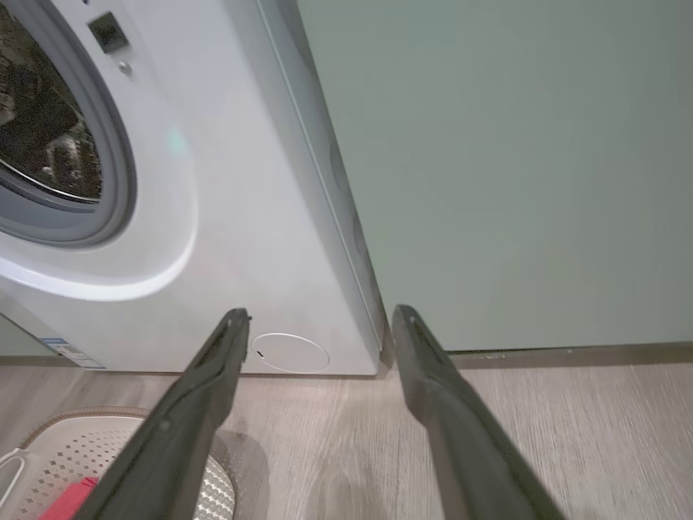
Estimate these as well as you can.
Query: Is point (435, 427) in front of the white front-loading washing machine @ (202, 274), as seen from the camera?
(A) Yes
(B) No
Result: A
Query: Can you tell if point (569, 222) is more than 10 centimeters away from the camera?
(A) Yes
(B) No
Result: A
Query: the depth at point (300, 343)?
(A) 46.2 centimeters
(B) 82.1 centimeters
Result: A
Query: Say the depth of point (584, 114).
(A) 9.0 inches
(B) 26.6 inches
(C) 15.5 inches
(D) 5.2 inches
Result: A
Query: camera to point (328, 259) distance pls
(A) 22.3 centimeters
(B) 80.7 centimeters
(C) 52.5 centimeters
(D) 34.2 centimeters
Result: D
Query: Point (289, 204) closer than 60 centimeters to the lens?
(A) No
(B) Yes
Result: B
